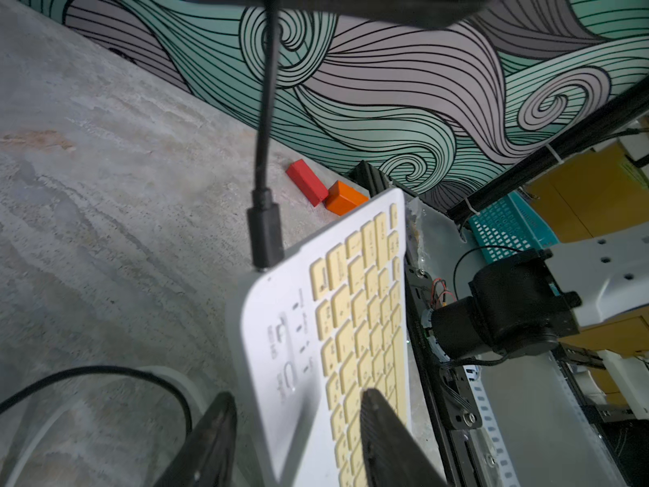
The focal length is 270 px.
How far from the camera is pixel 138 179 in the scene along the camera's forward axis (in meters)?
0.224

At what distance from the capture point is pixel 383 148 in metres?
0.516

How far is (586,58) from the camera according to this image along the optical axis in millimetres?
452

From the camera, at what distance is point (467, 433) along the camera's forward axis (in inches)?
13.22

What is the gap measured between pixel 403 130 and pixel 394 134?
0.049 ft

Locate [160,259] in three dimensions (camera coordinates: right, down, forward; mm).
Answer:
(-130, 12, 204)

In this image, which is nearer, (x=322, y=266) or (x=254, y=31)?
(x=322, y=266)

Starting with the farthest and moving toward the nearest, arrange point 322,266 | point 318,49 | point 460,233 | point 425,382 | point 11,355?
point 460,233, point 318,49, point 425,382, point 11,355, point 322,266

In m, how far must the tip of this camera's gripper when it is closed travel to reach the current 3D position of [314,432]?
0.011

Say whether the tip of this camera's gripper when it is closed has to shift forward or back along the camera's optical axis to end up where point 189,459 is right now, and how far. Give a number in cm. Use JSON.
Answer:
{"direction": "back", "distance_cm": 3.2}

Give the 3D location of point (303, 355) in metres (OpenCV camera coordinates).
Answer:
(-0.007, 0.034, 0.087)

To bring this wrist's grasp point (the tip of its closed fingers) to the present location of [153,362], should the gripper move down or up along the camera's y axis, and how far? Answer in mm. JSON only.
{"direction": "down", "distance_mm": 22}

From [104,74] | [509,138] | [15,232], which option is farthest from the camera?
[509,138]

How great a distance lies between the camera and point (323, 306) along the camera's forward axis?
0.095m

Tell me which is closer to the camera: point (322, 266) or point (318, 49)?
point (322, 266)

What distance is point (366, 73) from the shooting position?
1.333 ft

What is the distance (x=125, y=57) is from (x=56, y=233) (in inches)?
11.31

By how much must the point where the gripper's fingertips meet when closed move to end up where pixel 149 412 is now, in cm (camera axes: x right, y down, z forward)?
(-9.8, 4.5, 6.2)

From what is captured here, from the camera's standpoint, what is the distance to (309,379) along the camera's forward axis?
0.296 feet

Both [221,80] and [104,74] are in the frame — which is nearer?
[104,74]

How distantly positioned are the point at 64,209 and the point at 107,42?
0.269m

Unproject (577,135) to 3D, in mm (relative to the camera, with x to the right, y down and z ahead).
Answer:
(447, -180, 541)

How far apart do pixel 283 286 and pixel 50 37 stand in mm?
354

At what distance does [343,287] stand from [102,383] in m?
0.157

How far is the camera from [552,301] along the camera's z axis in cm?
27.6

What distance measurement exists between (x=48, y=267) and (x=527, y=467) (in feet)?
1.825

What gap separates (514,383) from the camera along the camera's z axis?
47.3 cm
